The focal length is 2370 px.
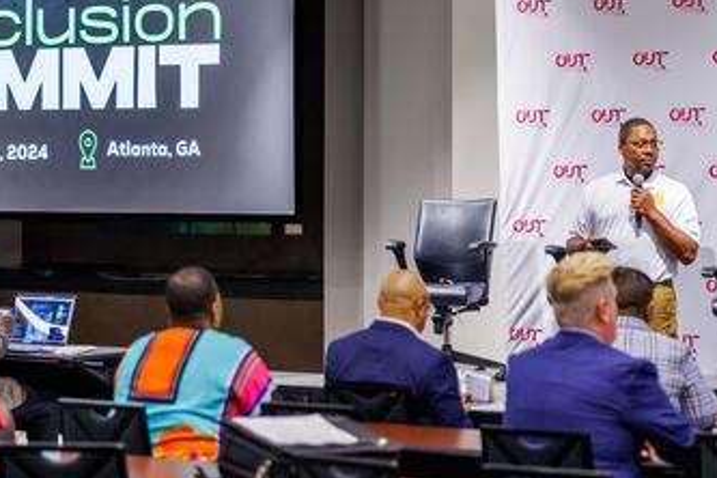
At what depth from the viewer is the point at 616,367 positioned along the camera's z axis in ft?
21.2

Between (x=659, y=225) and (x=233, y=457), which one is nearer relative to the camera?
(x=233, y=457)

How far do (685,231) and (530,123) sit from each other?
90.2 inches

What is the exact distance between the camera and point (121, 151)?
47.3 feet

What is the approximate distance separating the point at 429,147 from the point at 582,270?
288 inches

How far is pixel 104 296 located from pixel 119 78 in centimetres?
192

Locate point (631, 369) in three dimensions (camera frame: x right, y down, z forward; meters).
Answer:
(0.74, 0.35, 6.43)

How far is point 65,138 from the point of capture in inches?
577

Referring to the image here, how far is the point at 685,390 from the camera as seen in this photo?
23.6 ft

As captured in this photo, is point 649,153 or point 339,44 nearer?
point 649,153

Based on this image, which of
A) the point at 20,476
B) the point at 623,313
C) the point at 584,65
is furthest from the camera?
the point at 584,65

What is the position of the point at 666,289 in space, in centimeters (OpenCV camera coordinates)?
(133, 22, 1018)

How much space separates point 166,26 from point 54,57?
89 cm

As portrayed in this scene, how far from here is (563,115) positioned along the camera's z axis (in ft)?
41.3

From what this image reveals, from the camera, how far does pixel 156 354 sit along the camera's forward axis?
7.36 meters

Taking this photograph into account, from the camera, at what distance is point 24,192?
14825 mm

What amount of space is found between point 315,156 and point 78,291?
1.99 meters

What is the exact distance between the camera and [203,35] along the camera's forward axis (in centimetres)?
1403

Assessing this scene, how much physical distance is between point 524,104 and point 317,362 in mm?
2767

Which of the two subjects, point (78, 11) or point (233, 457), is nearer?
point (233, 457)

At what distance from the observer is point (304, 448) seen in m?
6.07

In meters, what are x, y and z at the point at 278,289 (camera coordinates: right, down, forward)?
(-0.50, 0.32, 14.96)

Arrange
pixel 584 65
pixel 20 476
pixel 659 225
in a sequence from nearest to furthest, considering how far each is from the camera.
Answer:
pixel 20 476
pixel 659 225
pixel 584 65
